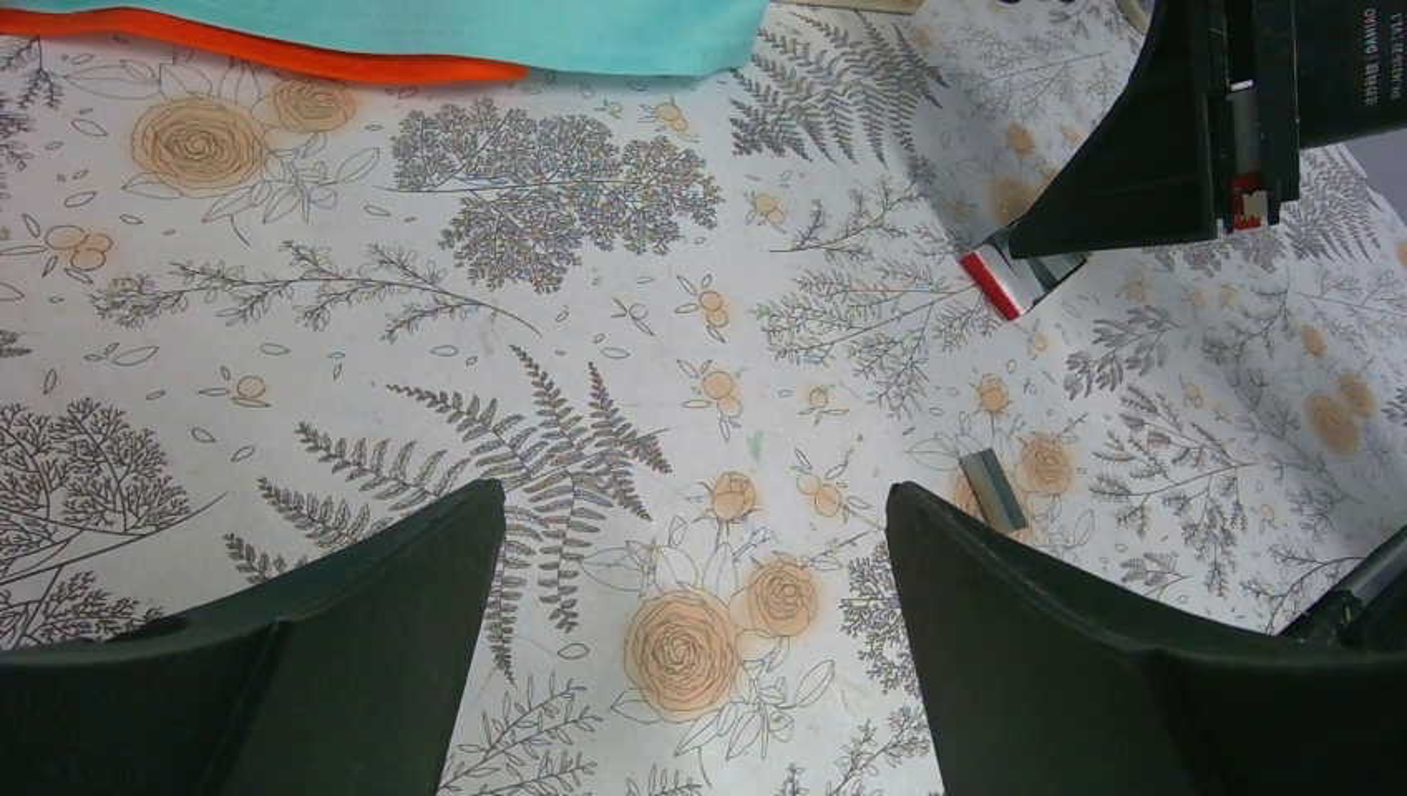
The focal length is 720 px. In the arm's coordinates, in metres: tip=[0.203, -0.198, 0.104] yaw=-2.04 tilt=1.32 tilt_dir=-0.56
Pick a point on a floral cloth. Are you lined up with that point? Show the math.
Floral cloth: pixel (671, 332)
Where the gripper would land, going straight down: (602, 579)
Gap right in the image ≈ 0.020 m
Gap up in the image ≈ 0.095 m
Image right, in the arm's axes = (cos(yaw), sin(yaw)) = (cos(-2.04), sin(-2.04)) = (-0.452, -0.892)
Image up, in the arm's axes = (-sin(yaw), cos(yaw)) = (0.892, -0.452)
Move = gap right · image right + gap up · image up = 0.020 · (-0.452, -0.892) + 0.095 · (0.892, -0.452) = (0.076, -0.061) m
Goal = tip + move = (0.203, -0.198) + (0.076, -0.061) = (0.279, -0.259) m
Length of the move = √(0.076² + (-0.061)²) = 0.097 m
Lined up (within 0.02 m)? 0.097 ≥ 0.02, so no
